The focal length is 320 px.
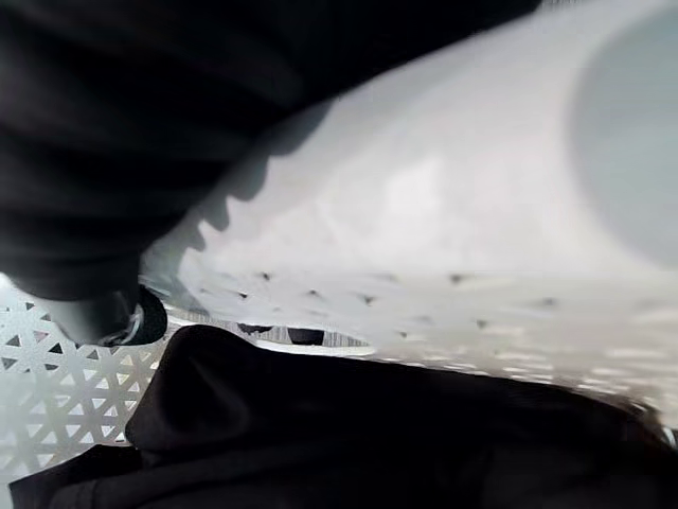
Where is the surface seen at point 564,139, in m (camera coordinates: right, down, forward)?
(0.027, -0.015, 0.036)

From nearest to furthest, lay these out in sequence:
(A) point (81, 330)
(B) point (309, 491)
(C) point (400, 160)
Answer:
(C) point (400, 160) → (A) point (81, 330) → (B) point (309, 491)

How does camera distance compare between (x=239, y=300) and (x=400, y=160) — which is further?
(x=239, y=300)

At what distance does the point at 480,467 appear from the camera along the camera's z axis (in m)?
0.13

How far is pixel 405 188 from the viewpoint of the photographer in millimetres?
46

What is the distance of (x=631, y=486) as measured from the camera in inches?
4.59

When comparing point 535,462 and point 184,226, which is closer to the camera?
point 184,226

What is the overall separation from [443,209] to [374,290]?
2.3 centimetres

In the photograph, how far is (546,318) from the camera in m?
0.06

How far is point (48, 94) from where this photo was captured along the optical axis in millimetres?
37

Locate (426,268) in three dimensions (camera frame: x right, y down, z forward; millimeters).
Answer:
(16, 0, 52)

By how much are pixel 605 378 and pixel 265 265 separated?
3.49 inches

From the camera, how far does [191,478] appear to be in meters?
0.11

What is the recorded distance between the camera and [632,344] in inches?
2.37

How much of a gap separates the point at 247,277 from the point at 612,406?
146mm

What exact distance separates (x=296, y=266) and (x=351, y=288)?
0.01m

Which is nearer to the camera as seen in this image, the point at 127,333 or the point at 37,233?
the point at 37,233

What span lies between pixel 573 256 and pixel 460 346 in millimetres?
45

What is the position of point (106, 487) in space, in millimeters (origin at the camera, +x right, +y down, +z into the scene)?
(-82, 80, 115)

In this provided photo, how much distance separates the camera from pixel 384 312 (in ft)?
0.24

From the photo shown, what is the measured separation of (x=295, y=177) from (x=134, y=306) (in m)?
0.06

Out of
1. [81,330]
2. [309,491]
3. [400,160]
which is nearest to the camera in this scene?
[400,160]

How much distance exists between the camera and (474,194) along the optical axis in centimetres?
4.3
